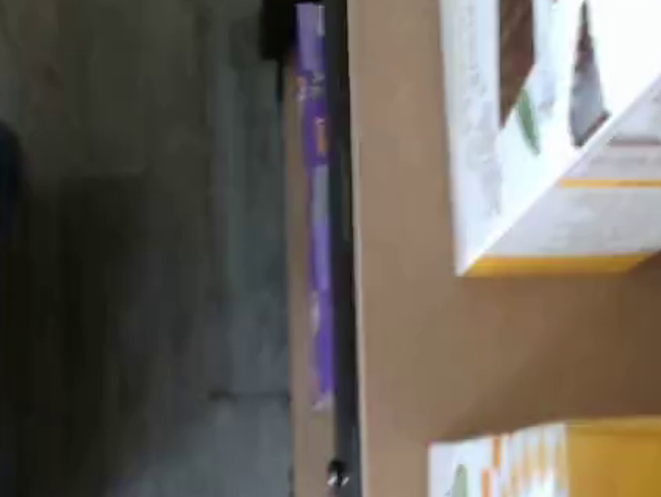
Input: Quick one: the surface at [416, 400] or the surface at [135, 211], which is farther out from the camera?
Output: the surface at [135, 211]
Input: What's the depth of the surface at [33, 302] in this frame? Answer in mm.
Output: about 1019 mm
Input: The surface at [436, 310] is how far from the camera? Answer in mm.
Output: about 276 mm
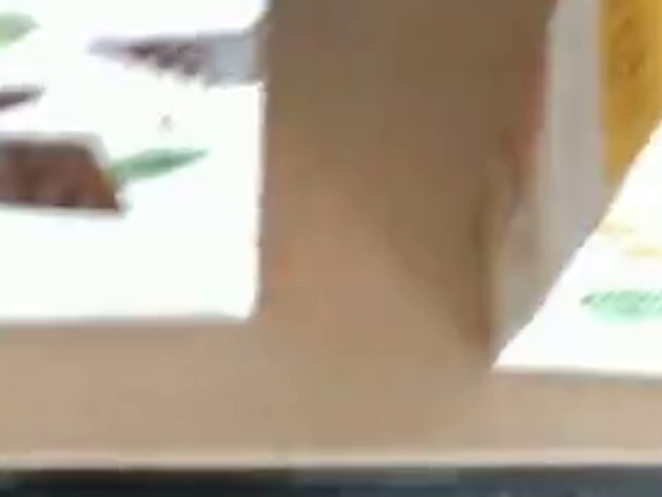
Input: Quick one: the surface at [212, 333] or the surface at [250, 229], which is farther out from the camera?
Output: the surface at [212, 333]
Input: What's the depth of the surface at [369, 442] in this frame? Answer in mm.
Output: about 298 mm
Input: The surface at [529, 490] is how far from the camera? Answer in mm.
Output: about 336 mm
